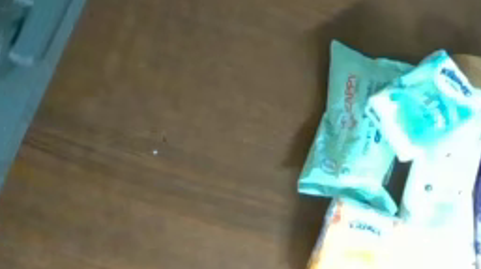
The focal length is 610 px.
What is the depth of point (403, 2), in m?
0.539
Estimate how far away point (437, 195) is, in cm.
46.1
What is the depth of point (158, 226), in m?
0.461
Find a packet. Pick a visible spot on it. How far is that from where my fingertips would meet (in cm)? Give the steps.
Where the fingertips would meet: pixel (238, 260), depth: about 9.5 cm
Packet: pixel (349, 159), depth: about 46.1 cm
Ahead = object depth - fingertip depth = 46.1 - 9.5 = 36.6 cm
Right of the fingertips: about 8.0 cm
Down from the fingertips: about 5.3 cm
Straight-line distance = sqrt(ahead^2 + right^2 + down^2) = sqrt(36.6^2 + 8.0^2 + 5.3^2) = 37.8 cm
